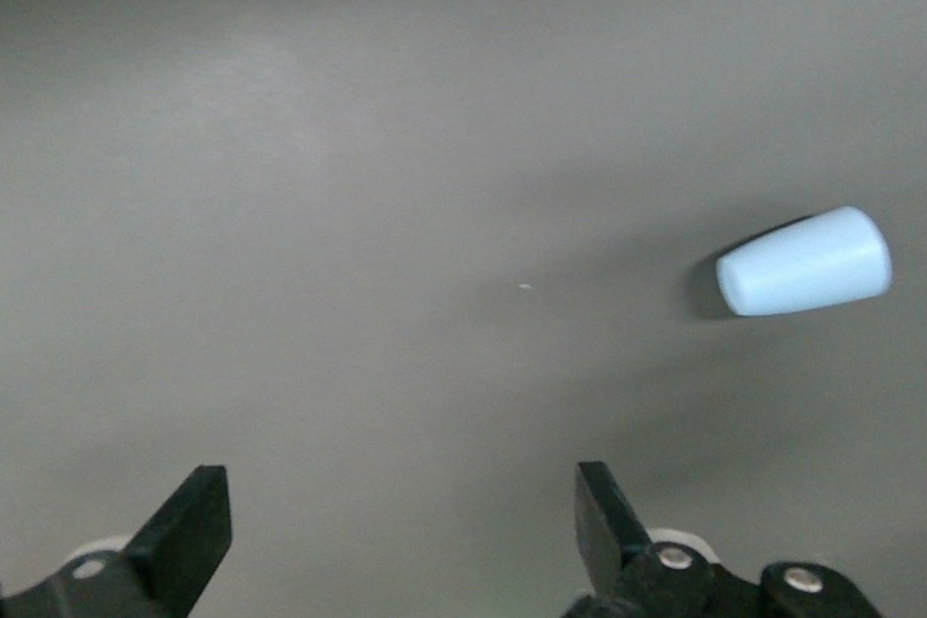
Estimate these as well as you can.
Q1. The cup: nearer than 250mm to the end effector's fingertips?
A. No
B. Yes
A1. A

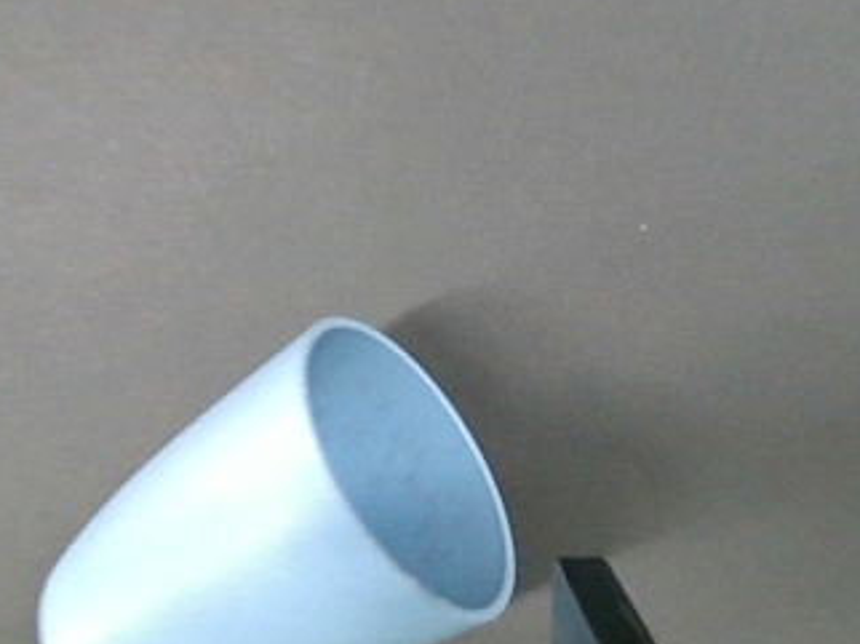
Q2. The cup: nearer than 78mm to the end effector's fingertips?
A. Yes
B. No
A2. A

